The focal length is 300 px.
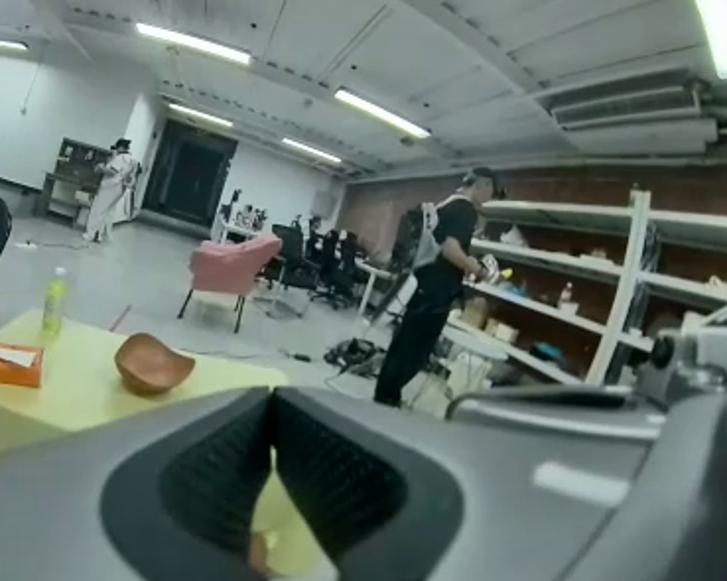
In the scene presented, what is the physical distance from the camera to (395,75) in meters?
2.75

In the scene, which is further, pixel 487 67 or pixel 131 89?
pixel 131 89

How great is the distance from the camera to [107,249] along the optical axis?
2681 millimetres

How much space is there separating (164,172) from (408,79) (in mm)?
4288

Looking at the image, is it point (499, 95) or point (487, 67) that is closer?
point (487, 67)

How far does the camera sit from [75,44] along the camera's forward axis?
1828mm

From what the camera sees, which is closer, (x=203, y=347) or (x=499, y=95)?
(x=203, y=347)

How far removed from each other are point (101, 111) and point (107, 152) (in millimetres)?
722

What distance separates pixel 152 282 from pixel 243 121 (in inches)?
138.53

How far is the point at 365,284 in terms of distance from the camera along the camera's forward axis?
535.9 cm

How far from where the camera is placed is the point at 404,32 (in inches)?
80.73

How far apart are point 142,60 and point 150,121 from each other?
1.22m

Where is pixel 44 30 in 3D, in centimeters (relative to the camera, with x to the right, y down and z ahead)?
(-429.9, -370.5, 156.1)

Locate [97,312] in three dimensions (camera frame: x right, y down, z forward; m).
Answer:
(-1.775, 0.228, 1.513)

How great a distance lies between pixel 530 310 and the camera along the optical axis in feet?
9.79

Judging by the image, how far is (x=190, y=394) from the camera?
75.6 cm

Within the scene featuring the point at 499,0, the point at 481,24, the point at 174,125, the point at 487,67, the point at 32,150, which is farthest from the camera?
the point at 174,125

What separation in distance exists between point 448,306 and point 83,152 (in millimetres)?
5005

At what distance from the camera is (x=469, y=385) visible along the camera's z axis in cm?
264.2

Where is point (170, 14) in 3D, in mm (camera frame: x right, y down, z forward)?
(-1754, -2793, 1754)

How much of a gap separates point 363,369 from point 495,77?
2.90 m

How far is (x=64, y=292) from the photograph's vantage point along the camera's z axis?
0.60m

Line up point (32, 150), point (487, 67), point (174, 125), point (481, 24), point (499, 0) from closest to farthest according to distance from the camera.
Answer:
point (499, 0), point (481, 24), point (487, 67), point (32, 150), point (174, 125)
